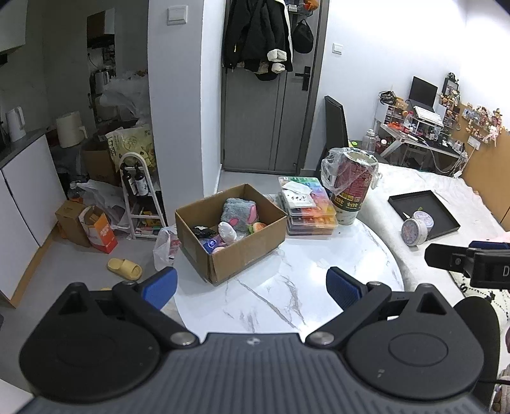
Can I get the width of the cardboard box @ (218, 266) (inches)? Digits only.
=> 8.8
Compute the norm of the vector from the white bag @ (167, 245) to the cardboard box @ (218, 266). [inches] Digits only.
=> 29.4
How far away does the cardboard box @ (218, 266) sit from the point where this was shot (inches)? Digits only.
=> 17.3
